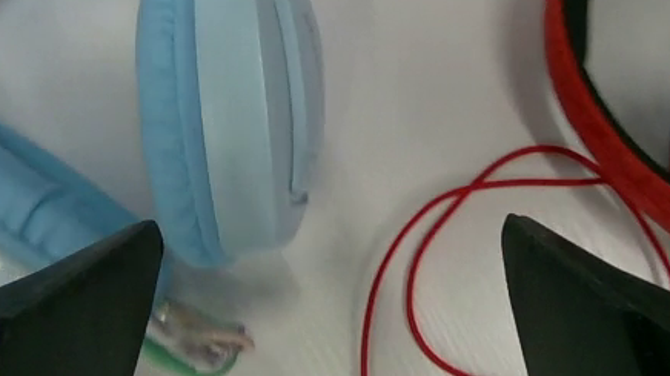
Query: With the camera turning leftward, would whatever is at the centre of the current view leave the shot earlier or later than the ear cup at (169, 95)?
Result: Earlier.
Query: Turn this photo upside down. Is the ear cup then to the left or right of the gripper?
Result: Right.
